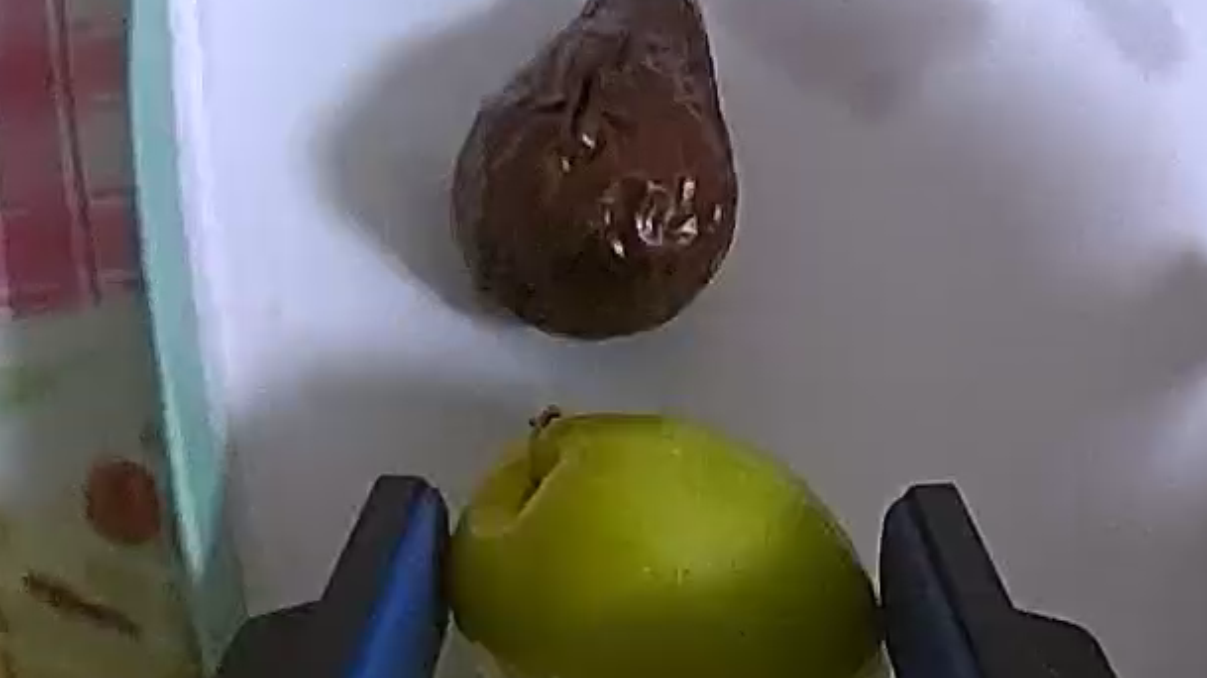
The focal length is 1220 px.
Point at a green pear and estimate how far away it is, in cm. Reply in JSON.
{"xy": [657, 605], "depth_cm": 10.0}
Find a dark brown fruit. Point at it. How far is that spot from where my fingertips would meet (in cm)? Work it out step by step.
Where the fingertips would meet: pixel (645, 501), depth ~ 13.1 cm
Dark brown fruit: pixel (591, 183), depth ~ 13.1 cm
Ahead = object depth - fingertip depth = 13.1 - 13.1 = 0.0 cm
Right of the fingertips ~ -0.6 cm
Down from the fingertips ~ -3.5 cm
Total distance = sqrt(ahead**2 + right**2 + down**2) = sqrt(0.0**2 + (-0.6)**2 + (-3.5)**2) = 3.6 cm
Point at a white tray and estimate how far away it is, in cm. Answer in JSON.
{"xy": [1043, 219], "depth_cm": 19.0}
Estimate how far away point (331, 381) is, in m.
0.137
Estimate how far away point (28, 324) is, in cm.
12.9
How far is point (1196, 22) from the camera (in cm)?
23.3
